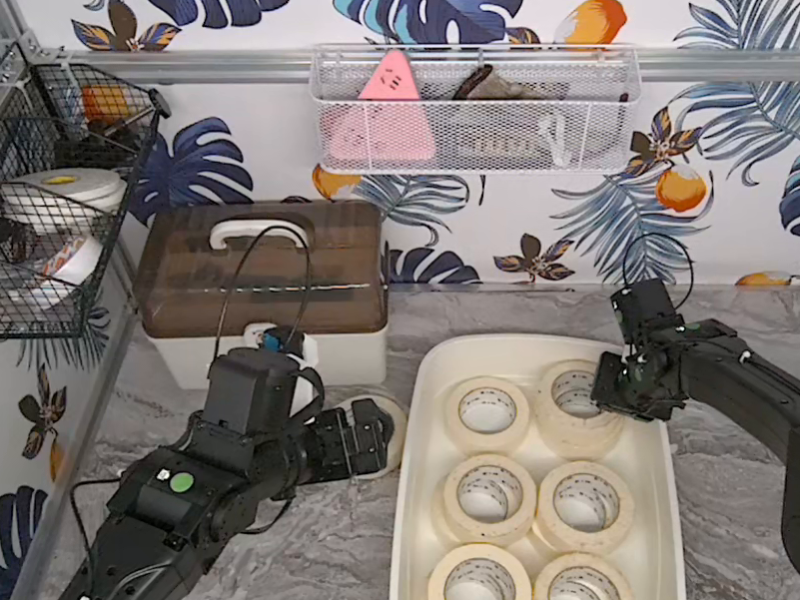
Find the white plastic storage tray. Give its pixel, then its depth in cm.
(532, 540), 93.2 cm
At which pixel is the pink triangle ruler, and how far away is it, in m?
(388, 124), 0.885 m
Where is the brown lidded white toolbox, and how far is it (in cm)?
(325, 278), 93.4 cm
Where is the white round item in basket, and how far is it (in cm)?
(57, 201), 80.6 cm
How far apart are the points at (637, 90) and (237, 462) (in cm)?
70.0
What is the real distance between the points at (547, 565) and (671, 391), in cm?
25.1
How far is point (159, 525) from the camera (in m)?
0.496
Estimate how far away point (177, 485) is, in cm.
51.4
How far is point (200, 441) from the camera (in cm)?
56.5
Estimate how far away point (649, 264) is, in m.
1.234
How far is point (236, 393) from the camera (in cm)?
55.4
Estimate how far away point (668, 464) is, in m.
0.926
